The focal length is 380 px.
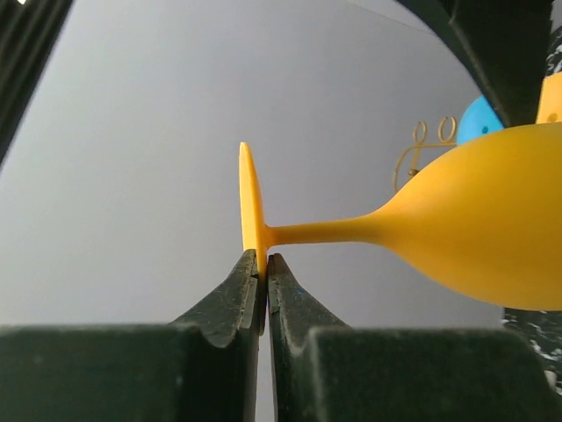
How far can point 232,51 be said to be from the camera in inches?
30.67

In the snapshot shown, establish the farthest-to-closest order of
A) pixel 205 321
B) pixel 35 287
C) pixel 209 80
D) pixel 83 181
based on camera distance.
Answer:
pixel 209 80 > pixel 83 181 > pixel 35 287 > pixel 205 321

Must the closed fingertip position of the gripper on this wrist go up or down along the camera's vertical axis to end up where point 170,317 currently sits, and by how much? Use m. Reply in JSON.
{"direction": "down", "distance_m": 0.162}

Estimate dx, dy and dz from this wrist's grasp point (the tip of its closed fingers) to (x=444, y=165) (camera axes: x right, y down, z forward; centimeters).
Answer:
(7.1, -3.7, 0.2)

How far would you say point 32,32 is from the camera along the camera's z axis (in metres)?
2.645

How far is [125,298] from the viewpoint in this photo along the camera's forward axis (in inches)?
24.85

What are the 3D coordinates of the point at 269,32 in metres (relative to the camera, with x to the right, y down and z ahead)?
(-0.026, -0.378, 0.807)

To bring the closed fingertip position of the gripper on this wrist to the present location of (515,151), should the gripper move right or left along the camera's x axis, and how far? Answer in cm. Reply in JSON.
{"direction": "right", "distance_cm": 9.4}

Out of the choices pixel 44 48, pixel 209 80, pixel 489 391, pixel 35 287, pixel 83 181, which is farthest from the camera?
pixel 44 48

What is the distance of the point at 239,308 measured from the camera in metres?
0.088

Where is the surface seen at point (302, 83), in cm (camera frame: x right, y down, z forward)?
(4.4, -26.7, 79.6)

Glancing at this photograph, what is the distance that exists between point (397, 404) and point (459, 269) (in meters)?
0.133

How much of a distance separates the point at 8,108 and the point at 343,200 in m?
2.804

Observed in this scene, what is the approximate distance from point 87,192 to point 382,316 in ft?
1.902

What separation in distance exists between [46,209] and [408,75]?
78.6cm

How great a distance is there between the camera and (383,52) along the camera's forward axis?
0.858 m

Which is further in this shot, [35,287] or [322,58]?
[322,58]

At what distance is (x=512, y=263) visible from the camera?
139 millimetres

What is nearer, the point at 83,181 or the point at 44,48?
the point at 83,181

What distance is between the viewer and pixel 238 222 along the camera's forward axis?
701 millimetres

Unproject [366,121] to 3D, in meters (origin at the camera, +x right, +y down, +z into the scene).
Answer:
(0.180, -0.187, 0.806)

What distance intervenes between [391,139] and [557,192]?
0.704 meters

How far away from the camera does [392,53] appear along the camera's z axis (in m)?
0.862

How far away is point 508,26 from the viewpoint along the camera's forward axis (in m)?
0.190

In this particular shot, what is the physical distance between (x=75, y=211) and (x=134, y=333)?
70.8 cm

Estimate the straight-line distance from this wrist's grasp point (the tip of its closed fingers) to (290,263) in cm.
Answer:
55.4

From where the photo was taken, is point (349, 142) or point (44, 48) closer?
point (349, 142)
